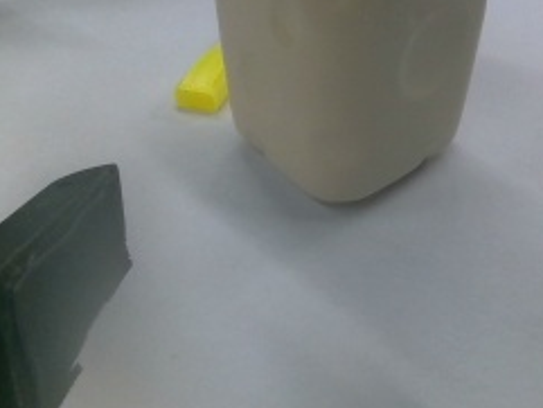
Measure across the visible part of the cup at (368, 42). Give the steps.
Actual size ≈ 9.3 cm
Endpoints: (221, 42), (476, 42)
Apparent size = 476 − 221 = 255 px
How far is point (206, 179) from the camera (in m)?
0.21
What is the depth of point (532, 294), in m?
0.16
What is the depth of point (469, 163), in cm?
20.9
